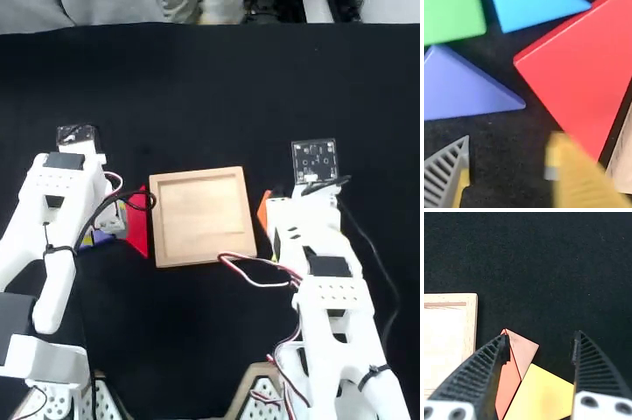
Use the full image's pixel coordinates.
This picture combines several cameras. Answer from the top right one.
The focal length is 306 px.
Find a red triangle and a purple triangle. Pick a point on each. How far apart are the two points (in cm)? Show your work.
Red triangle: pixel (604, 58), depth ≈ 12.7 cm
Purple triangle: pixel (445, 88), depth ≈ 13.5 cm
Gap in the image plane ≈ 6.8 cm
Depth gap = 13.5 − 12.7 = 0.8 cm
Total distance = √(gap in the image plane² + depth gap²) = √(6.8² + 0.8²) = 6.8 cm
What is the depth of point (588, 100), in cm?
13.6
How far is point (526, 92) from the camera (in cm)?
14.3
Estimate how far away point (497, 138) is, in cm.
15.1
